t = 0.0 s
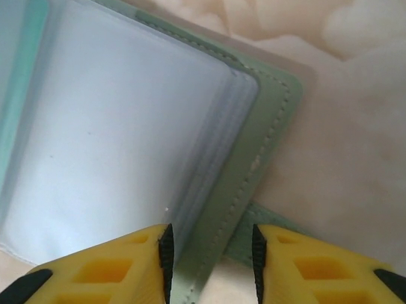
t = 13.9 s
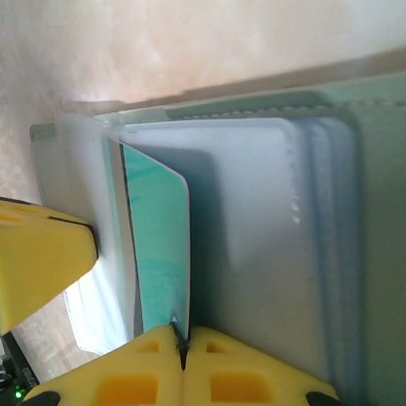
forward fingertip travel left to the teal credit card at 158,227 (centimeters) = 1.7
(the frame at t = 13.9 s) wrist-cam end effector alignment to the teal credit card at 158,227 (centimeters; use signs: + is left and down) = (+0.7, -2.4)
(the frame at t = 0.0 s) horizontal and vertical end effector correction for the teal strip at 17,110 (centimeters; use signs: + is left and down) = (+7.1, -3.2)
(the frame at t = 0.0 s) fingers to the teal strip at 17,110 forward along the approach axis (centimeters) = 2.9
